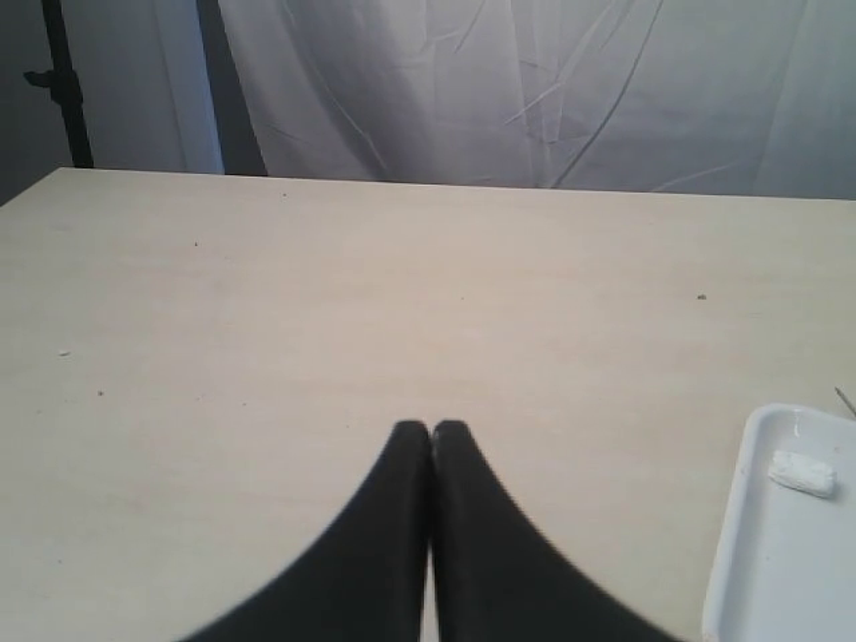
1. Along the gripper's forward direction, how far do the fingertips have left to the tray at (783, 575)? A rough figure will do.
0.13 m
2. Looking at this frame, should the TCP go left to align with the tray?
nope
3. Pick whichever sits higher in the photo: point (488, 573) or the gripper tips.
the gripper tips
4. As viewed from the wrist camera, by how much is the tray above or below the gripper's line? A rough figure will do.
down by 0.15 m
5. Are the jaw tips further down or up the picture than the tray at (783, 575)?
up
